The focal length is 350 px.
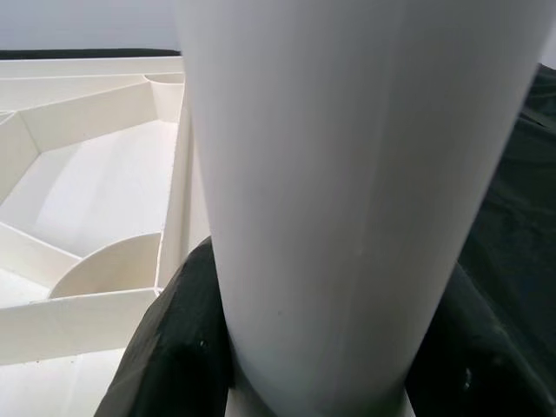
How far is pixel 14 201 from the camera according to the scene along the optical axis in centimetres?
26.3

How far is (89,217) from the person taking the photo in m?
0.250

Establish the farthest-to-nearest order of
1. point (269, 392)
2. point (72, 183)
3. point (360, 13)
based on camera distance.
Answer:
1. point (72, 183)
2. point (269, 392)
3. point (360, 13)

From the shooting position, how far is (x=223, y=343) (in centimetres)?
6.0

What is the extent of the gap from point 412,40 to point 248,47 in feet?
0.061

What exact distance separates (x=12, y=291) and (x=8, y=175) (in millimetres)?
132

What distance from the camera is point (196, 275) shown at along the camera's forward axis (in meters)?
0.065

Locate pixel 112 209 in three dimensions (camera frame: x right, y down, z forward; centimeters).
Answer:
(-12.1, 0.5, 25.5)

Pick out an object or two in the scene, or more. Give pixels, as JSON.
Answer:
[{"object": "leg", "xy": [347, 192]}]

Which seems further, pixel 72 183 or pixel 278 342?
pixel 72 183

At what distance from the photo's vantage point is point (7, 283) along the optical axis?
0.202 metres

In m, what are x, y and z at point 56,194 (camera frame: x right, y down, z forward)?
(-0.175, -0.007, 0.276)

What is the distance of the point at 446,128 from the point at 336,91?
0.049 feet

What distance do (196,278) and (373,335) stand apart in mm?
32

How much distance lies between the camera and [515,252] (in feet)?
0.783

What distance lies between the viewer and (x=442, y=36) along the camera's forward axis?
0.038 metres

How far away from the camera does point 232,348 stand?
6.2 cm
